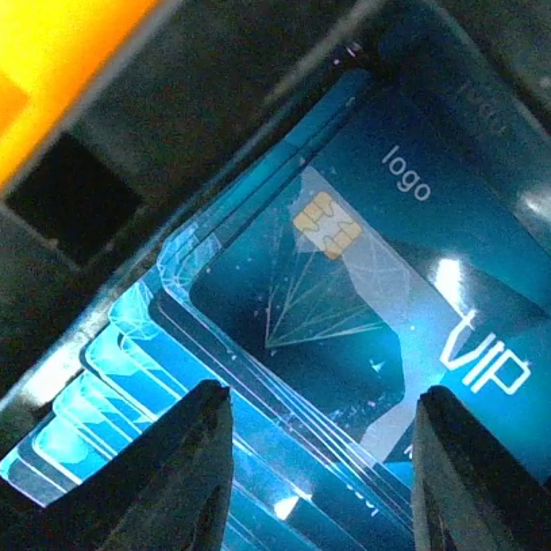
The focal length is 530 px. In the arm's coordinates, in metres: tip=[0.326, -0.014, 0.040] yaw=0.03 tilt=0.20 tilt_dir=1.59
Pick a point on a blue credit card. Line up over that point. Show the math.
Blue credit card: pixel (386, 280)
Going straight down, the gripper lands at: (330, 382)
Offset right in the picture ≈ 0.012 m
Offset up in the picture ≈ 0.019 m
Picture right, in the arm's axes = (cos(yaw), sin(yaw)) = (cos(0.03), sin(0.03)) = (1.000, 0.030)
Picture up, in the arm's axes = (-sin(yaw), cos(yaw)) = (-0.030, 1.000)
Move = offset right × picture right + offset up × picture up = 0.012 × (1.000, 0.030) + 0.019 × (-0.030, 1.000) = (0.011, 0.019) m
Goal = tip + move = (0.326, -0.014) + (0.011, 0.019) = (0.337, 0.005) m
Length of the move = √(0.011² + 0.019²) = 0.022 m
Already lined up (within 0.02 m)? 0.022 ≥ 0.02, so no
